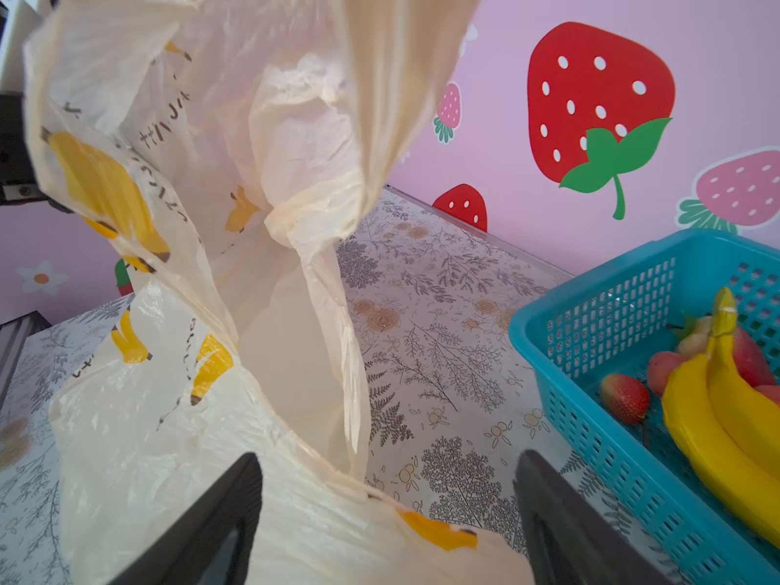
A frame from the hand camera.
The z-distance from the camera to the blue basket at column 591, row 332 is 13 inches.
In this image, the red strawberry at column 623, row 393 sits on the gripper's right.
From the hand's current position, the blue basket is to the right.
For the fingertips to be even with the red strawberry at column 623, row 393, the arm must advance 6 inches.
